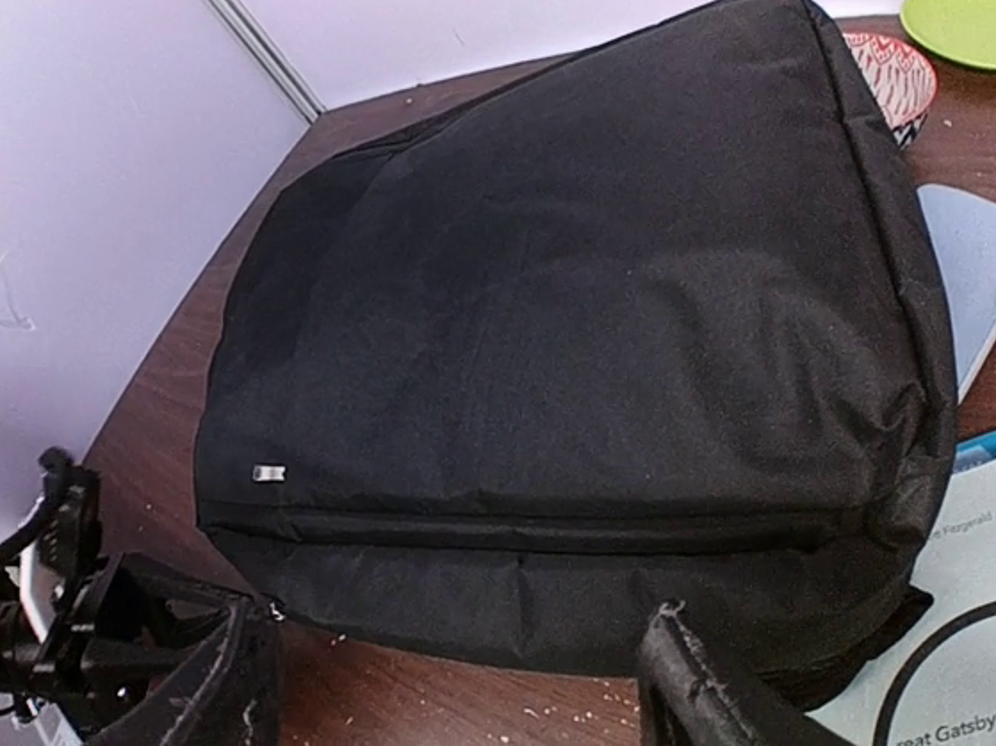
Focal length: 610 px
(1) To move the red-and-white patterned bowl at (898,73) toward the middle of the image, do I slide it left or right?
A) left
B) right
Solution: A)
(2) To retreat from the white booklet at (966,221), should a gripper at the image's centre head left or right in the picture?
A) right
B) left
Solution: B)
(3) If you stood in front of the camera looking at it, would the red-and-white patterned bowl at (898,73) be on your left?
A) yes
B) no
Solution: A)
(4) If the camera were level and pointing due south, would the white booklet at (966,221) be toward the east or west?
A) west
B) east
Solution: A)
